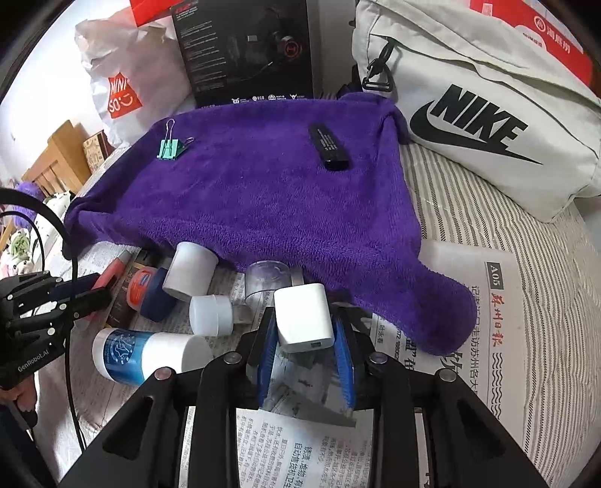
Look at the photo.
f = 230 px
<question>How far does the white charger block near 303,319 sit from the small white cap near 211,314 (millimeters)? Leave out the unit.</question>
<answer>48</answer>
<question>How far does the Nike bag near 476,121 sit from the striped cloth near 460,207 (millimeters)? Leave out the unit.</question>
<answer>88</answer>
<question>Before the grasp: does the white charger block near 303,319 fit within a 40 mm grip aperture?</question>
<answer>Yes.</answer>
